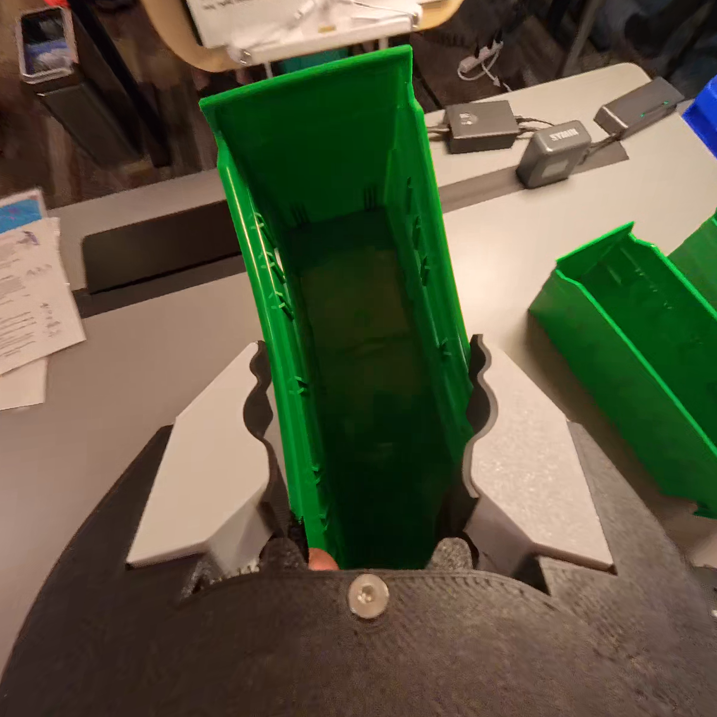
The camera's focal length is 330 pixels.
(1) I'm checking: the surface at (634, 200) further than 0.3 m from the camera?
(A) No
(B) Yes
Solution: (B)
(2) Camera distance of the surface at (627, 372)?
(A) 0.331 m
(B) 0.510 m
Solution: (A)
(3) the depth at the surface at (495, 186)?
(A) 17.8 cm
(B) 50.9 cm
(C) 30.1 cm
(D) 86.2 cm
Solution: (B)
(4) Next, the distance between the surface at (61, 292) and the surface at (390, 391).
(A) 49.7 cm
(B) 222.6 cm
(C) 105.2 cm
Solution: (A)
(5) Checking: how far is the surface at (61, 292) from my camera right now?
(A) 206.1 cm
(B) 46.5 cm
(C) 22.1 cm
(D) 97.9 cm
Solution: (B)
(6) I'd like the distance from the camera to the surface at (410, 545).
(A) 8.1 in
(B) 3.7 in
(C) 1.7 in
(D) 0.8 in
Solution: (A)
